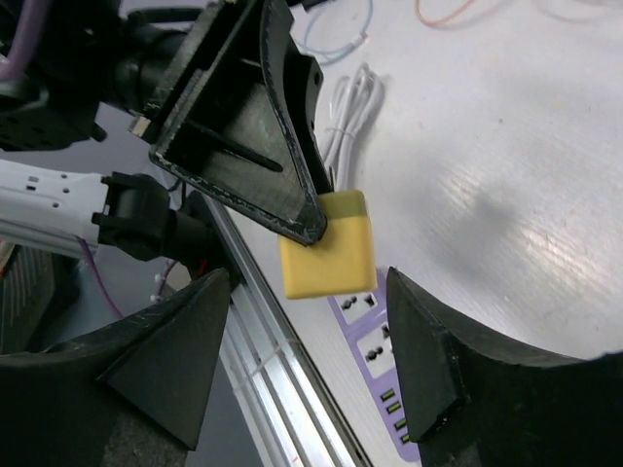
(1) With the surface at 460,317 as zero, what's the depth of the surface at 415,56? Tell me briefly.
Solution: Roughly 32.6 centimeters.
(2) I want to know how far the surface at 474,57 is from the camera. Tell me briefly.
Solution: 37.6 centimeters.
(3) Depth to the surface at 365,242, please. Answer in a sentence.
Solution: The camera is 16.1 centimeters from the surface at 365,242.
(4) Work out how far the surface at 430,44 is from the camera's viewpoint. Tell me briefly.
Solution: Somewhere near 41.4 centimeters.
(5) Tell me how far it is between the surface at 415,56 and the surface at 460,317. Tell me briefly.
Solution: Roughly 39.7 centimeters.
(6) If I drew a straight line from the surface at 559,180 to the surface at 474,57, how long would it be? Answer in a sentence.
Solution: They're about 16.0 centimeters apart.
